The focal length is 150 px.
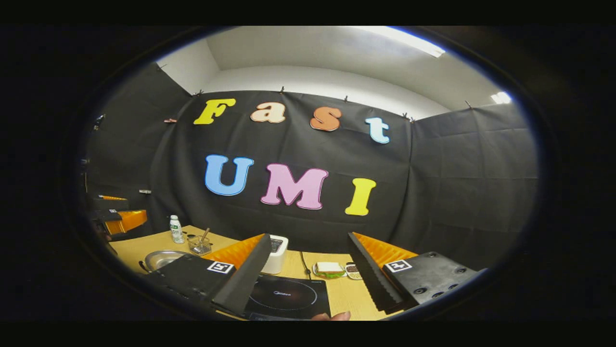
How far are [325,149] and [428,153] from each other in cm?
78.3

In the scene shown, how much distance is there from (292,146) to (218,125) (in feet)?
1.913

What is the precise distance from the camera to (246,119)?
0.879m

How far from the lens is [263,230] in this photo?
0.869 meters

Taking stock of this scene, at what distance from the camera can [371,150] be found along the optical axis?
0.895 metres

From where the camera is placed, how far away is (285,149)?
2.897ft

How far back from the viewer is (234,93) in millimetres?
765

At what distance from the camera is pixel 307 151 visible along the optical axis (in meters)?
0.882

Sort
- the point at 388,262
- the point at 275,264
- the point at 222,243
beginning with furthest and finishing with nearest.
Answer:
the point at 222,243
the point at 275,264
the point at 388,262

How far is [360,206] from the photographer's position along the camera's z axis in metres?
0.885

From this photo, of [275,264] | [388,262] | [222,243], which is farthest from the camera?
[222,243]

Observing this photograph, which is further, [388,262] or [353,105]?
[353,105]

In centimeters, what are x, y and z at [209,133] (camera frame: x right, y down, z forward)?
(-68.8, -40.6, 76.2)

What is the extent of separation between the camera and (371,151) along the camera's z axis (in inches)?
35.21

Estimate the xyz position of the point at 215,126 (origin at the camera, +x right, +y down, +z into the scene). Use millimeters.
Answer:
(-656, -472, 772)

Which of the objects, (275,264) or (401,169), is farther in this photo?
(401,169)

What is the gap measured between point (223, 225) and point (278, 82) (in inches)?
55.13

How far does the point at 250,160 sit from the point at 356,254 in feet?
2.974

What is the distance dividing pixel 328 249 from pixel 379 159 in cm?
77.2

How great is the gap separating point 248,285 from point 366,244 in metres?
0.105

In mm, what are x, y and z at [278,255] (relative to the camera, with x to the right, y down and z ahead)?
(-115, 310, 495)

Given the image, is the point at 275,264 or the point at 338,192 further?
the point at 338,192

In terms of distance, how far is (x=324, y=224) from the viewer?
876mm
